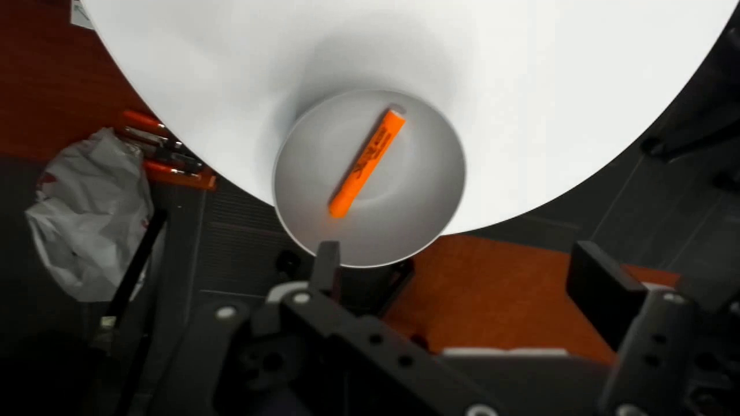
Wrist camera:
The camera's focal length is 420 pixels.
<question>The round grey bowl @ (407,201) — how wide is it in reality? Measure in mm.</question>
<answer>The span of the round grey bowl @ (407,201) from edge to edge is 171 mm.</answer>
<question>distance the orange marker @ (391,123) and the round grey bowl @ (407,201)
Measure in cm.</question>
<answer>The real-world distance between the orange marker @ (391,123) and the round grey bowl @ (407,201) is approximately 9.0 cm.</answer>
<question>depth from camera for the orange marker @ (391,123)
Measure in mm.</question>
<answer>The distance from the camera to the orange marker @ (391,123) is 383 mm.</answer>
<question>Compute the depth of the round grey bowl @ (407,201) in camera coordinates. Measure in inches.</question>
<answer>In camera coordinates, the round grey bowl @ (407,201) has a depth of 17.2 in.</answer>
